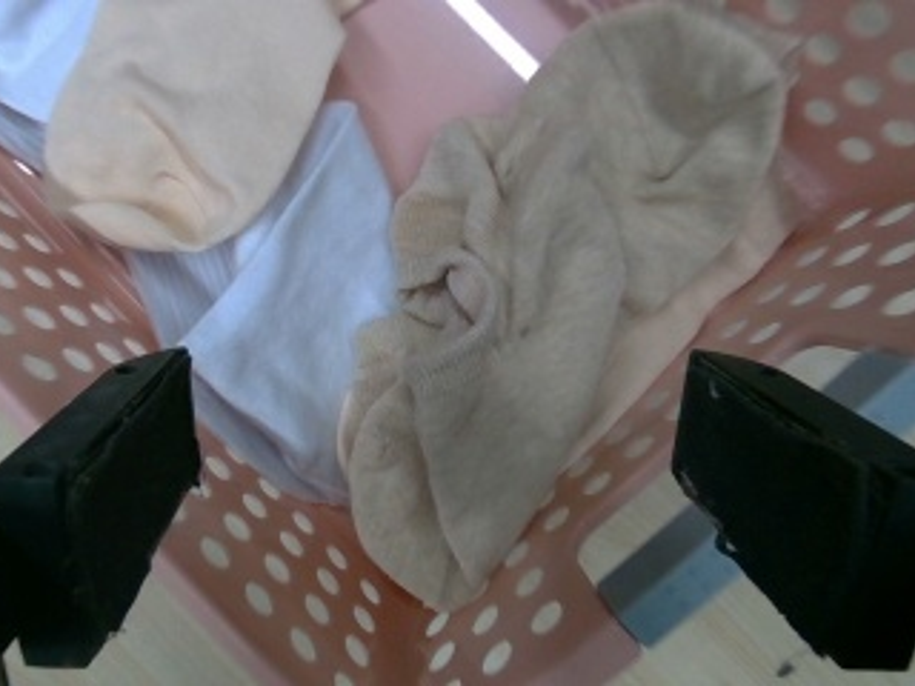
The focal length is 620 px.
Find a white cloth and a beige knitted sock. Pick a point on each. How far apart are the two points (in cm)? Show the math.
White cloth: at (264, 301), depth ≈ 17.7 cm
Beige knitted sock: at (193, 92), depth ≈ 18.5 cm
Difference across the image ≈ 6.7 cm
Depth difference = 18.5 − 17.7 = 0.8 cm
Total distance = √(difference across the image² + depth difference²) = √(6.7² + 0.8²) = 6.7 cm
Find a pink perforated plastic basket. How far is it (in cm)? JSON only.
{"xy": [873, 281], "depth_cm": 14.9}
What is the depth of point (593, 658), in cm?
13.0
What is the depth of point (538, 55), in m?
0.201
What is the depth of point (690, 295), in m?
0.195
